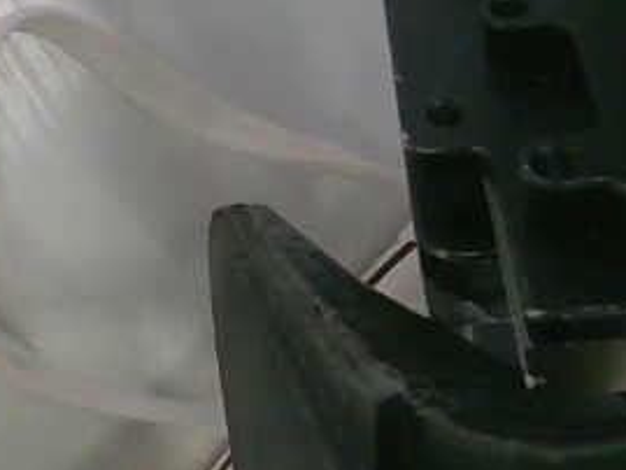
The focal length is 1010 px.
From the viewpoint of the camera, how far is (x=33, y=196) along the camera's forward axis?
17.7cm

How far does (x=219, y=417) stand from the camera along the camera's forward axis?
19.8cm

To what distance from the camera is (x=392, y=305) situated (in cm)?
11.1

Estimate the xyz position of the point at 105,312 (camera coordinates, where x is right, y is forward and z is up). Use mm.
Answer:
(-38, 185, -15)

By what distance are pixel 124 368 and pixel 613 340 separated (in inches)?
4.78

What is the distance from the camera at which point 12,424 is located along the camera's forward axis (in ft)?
0.590

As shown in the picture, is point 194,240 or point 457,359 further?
point 194,240

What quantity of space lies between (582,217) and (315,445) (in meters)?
0.028

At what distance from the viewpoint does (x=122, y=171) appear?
0.603ft

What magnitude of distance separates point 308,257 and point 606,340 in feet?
0.167

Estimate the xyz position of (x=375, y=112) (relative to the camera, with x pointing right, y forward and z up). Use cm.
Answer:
(1.2, 20.5, 2.4)

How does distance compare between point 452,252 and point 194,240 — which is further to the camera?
point 194,240

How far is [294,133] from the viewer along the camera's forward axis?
0.198m

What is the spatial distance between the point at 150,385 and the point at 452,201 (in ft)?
0.358

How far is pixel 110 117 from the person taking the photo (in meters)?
0.182

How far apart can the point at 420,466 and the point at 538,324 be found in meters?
0.020

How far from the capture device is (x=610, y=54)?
0.089 meters

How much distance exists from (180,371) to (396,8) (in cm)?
10.5

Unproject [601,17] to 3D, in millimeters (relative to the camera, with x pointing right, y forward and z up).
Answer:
(24, 92, 19)

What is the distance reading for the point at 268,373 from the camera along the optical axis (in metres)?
0.105

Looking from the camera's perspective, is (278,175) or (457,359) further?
(278,175)
